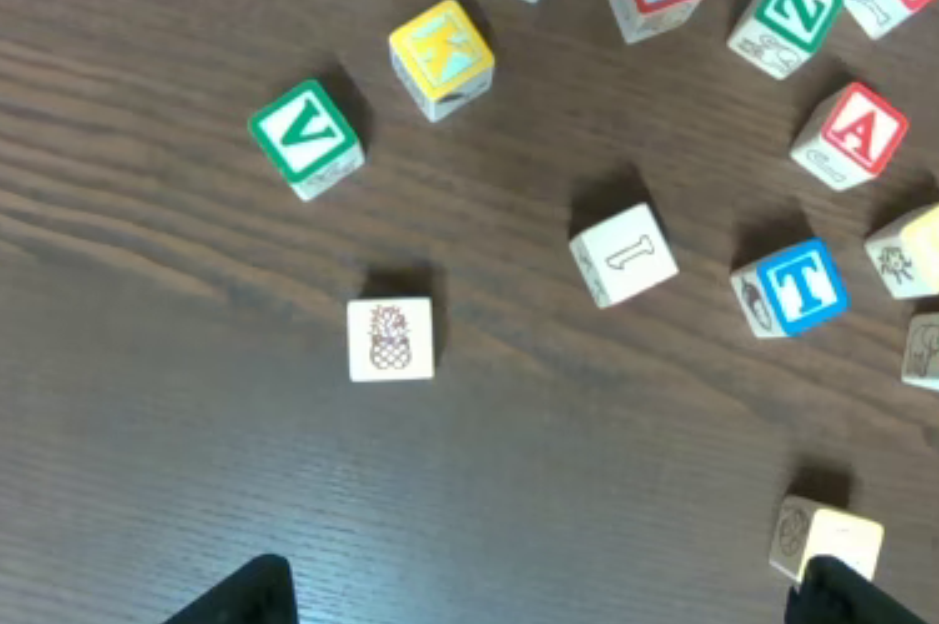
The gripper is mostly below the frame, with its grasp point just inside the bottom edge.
- Is the arm lined up on the pineapple block located at <390, 320>, give or take 1.4 in?
- No
- The red-lettered cube located at <850, 138>, relative to the gripper: left side or right side?
- Right
